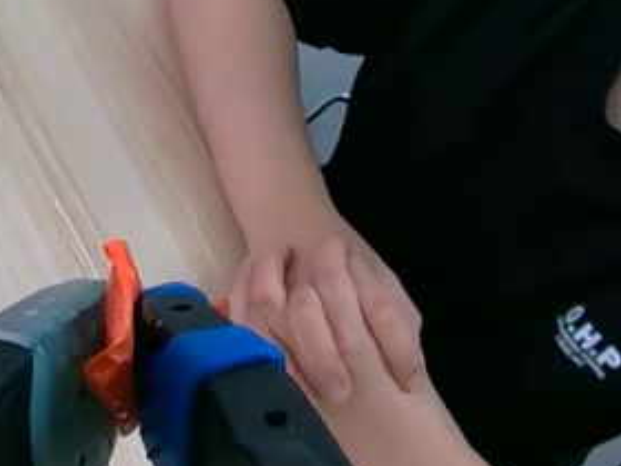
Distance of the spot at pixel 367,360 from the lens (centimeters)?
47.4 cm.
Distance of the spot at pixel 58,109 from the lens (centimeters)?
54.9 cm.
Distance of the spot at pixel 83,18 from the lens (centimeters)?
61.5 cm.
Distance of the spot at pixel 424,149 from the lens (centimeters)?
63.2 cm.
